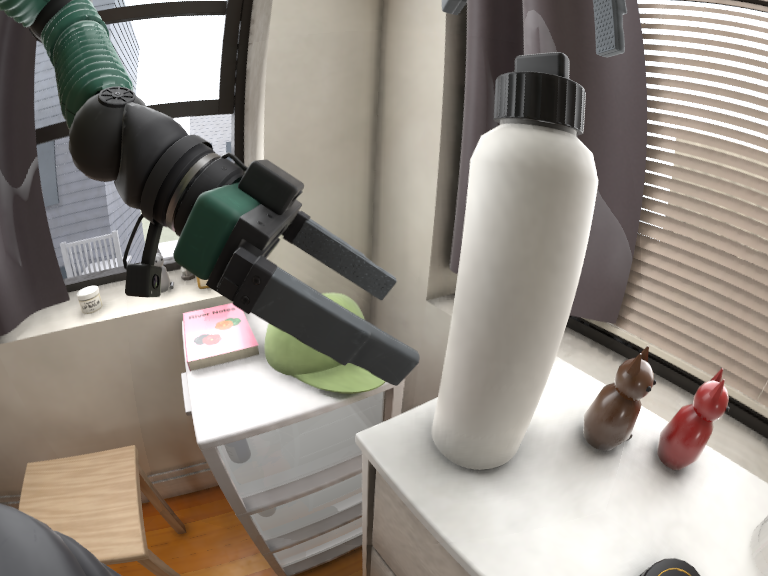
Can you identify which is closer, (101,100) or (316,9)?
(101,100)

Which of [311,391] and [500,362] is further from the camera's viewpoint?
[311,391]

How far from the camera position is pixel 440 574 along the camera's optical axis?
0.22 m

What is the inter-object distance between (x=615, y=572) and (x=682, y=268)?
461 millimetres

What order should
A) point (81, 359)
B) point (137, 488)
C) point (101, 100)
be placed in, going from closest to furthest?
point (101, 100), point (137, 488), point (81, 359)

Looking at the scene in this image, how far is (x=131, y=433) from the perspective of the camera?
2.152 feet

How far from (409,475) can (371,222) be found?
706mm

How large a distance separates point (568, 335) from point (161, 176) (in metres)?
0.71

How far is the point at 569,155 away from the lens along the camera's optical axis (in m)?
0.15

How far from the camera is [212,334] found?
0.56 meters

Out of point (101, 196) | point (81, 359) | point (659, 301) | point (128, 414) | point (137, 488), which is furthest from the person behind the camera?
point (101, 196)

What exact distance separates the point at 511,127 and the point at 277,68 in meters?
0.64

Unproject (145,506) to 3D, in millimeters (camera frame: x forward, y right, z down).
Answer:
(704, -785, 719)

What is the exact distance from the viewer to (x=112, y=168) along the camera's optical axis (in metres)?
0.17

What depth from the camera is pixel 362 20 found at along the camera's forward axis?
0.62 m

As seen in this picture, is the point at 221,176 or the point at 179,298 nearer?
the point at 221,176

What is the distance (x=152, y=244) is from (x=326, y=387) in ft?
1.11

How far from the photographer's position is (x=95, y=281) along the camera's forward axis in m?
0.70

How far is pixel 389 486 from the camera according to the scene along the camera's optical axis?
27.0 centimetres

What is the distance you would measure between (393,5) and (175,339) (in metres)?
0.98

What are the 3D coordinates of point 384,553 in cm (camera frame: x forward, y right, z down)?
(33.5, 0.1, 35.2)

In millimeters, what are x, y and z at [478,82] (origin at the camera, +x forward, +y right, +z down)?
(516, 178, -386)

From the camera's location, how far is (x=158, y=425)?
701 mm
